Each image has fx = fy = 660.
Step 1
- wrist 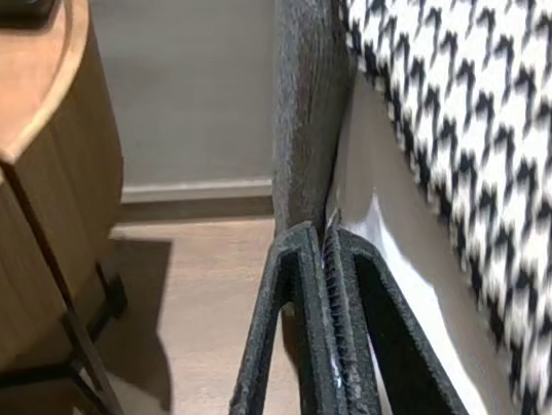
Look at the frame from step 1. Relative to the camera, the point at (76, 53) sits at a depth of 45.9 centimetres.
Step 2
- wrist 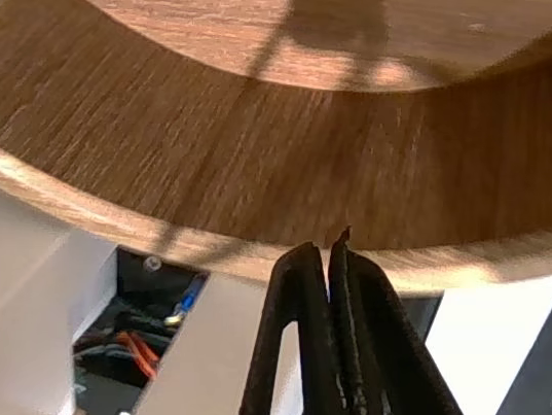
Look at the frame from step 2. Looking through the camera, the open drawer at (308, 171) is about 27.6 centimetres away.
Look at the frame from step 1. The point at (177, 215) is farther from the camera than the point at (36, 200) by 69.0 centimetres.
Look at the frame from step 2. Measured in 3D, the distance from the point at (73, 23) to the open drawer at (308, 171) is 12.6 centimetres.
